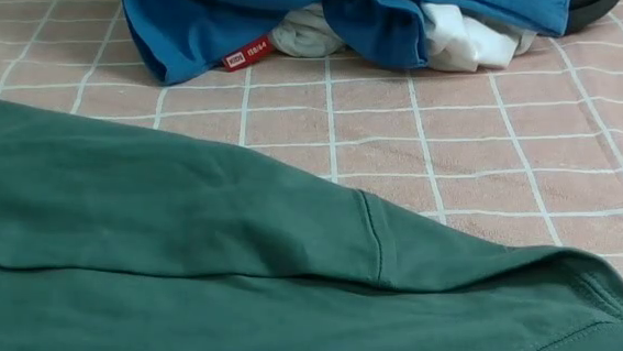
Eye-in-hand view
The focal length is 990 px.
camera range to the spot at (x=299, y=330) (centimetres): 38.7
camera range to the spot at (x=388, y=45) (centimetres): 60.0
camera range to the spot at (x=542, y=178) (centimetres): 49.3
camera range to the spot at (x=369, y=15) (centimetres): 60.1
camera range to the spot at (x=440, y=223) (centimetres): 44.3
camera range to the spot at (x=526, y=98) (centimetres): 57.4
